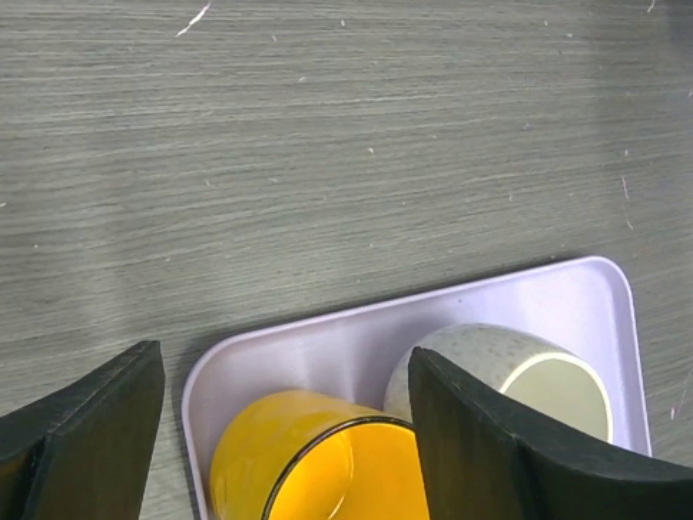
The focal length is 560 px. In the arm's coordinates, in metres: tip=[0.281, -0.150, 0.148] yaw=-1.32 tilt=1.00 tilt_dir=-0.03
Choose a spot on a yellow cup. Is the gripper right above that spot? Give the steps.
Yellow cup: pixel (315, 476)
Where the gripper would land: (179, 340)
Error right in the picture ≈ 0.066 m
Error up in the picture ≈ -0.068 m
Picture right, in the arm's axes = (cos(yaw), sin(yaw)) = (cos(-1.32), sin(-1.32)) = (0.248, -0.969)
Picture up, in the arm's axes = (-sin(yaw), cos(yaw)) = (0.969, 0.248)
Move = error right · picture right + error up · picture up = 0.066 · (0.248, -0.969) + (-0.068) · (0.969, 0.248) = (-0.050, -0.081) m
Target = tip + move = (0.281, -0.150) + (-0.050, -0.081) = (0.231, -0.231) m
Distance to move = √((-0.050)² + (-0.081)²) = 0.095 m
Lined up (within 0.02 m)? 0.095 ≥ 0.02, so no
